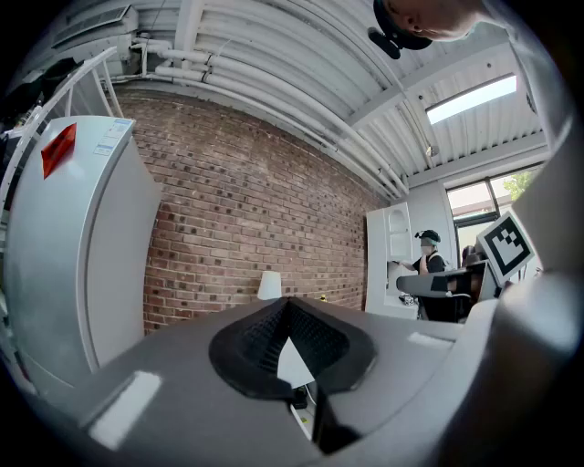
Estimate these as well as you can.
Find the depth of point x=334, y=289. ~4.3 ft
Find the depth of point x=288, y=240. ~3.7 ft
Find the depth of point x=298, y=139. ~4.7 ft
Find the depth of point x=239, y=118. ~3.4 ft
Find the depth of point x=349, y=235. ~5.2 ft
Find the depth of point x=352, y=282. ~4.9 ft
